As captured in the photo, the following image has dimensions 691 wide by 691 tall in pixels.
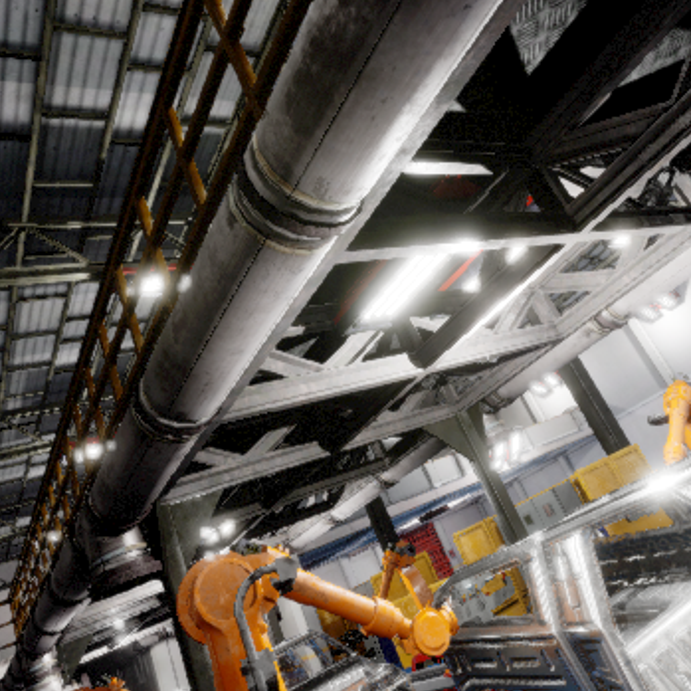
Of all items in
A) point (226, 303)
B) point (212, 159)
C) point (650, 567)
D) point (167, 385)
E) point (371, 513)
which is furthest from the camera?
point (371, 513)

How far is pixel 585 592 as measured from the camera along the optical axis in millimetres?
3545

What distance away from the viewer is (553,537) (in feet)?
12.5

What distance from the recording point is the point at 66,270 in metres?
10.3

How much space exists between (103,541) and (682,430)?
5.18 m

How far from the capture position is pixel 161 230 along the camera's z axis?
4915 mm

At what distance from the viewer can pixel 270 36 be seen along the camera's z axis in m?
8.63

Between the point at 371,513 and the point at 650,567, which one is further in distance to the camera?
the point at 371,513

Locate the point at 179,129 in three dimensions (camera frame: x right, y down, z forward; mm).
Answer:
(-1153, -1524, 4379)

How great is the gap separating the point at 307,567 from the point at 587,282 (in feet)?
82.6

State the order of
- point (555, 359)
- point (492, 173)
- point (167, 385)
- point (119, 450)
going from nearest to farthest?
point (167, 385) → point (492, 173) → point (119, 450) → point (555, 359)

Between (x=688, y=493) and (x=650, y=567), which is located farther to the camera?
(x=650, y=567)

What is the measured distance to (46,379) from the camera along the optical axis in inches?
612

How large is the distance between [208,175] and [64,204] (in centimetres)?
236

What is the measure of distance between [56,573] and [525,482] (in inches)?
1297

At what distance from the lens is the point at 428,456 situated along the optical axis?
9.38m

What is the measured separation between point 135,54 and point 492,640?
26.3 ft

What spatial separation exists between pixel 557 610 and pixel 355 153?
293 centimetres

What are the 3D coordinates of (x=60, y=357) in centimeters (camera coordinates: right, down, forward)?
(-642, 18, 1492)

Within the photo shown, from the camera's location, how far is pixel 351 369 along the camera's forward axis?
5294 millimetres

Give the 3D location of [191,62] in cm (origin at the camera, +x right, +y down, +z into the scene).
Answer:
(-217, -403, 876)

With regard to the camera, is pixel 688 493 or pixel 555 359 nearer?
pixel 688 493

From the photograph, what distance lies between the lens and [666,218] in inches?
192
